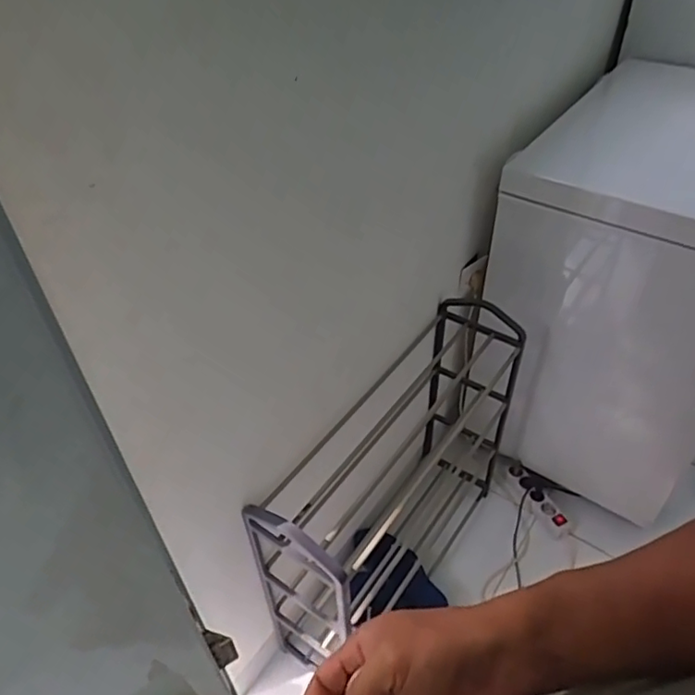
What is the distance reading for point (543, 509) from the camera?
148.0 centimetres

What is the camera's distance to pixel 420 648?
322mm

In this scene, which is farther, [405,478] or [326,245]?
[405,478]

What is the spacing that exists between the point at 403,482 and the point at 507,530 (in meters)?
0.29

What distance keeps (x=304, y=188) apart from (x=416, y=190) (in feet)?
0.91

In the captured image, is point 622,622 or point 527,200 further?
point 527,200

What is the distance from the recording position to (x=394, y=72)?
0.81m

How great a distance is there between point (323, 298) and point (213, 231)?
0.33 meters

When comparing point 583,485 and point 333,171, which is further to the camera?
point 583,485

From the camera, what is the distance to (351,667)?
35.9 cm

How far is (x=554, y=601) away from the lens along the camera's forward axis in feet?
1.11

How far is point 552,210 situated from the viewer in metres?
1.04

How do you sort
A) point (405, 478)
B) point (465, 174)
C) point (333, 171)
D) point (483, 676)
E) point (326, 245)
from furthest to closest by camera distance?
point (405, 478)
point (326, 245)
point (333, 171)
point (465, 174)
point (483, 676)

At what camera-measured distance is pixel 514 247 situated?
116.7cm

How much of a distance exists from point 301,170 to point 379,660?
106.7 cm

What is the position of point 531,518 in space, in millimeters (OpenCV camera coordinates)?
(473, 440, 1482)

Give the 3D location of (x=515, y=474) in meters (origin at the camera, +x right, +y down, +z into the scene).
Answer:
(0.447, 0.339, 1.540)

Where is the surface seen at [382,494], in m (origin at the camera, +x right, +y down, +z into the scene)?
(0.090, 0.384, 1.505)

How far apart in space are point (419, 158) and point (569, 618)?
0.84 m

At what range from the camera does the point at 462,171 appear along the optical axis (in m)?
1.02

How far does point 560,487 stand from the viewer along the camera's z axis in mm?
1513

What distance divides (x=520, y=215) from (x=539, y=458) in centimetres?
70.6

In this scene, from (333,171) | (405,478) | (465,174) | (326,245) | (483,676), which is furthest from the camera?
(405,478)
